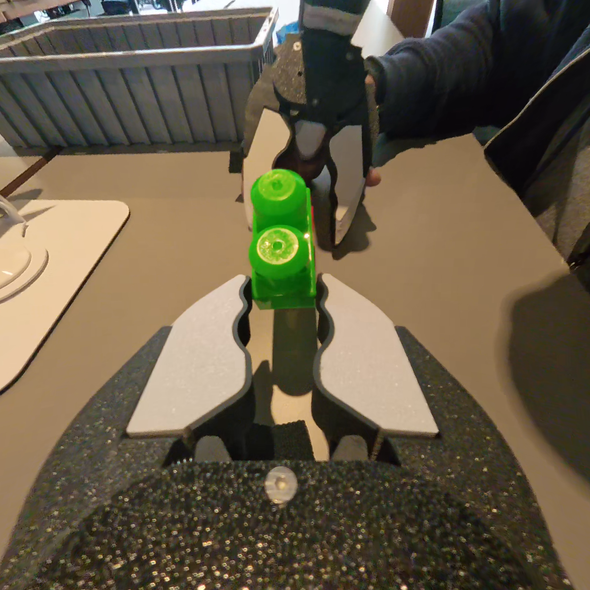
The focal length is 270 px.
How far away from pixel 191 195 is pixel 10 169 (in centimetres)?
27.9

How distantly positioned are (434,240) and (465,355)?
0.116m

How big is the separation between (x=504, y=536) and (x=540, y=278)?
0.246 m

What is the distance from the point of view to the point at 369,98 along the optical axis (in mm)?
221

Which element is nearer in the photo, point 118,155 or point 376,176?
point 376,176

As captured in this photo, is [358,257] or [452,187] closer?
[358,257]

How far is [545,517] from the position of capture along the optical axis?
0.436 feet

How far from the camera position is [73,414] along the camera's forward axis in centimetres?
16.3

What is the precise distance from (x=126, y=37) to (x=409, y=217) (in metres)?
0.602

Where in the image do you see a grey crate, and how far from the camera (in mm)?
[118,94], 346 mm

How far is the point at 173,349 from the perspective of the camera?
86mm

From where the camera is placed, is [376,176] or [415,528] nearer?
[415,528]

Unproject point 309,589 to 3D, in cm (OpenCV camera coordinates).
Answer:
(0.2, 4.1, 3.7)

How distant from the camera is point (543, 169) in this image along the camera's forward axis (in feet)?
0.892

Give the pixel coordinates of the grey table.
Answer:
[433,276]

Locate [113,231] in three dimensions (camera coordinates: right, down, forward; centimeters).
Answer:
(-18.3, -6.3, 26.8)

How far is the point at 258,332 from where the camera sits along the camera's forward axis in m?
0.199

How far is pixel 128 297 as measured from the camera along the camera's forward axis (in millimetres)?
220

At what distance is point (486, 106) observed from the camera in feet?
1.198

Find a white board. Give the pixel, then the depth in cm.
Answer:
(48, 276), 23.2 cm
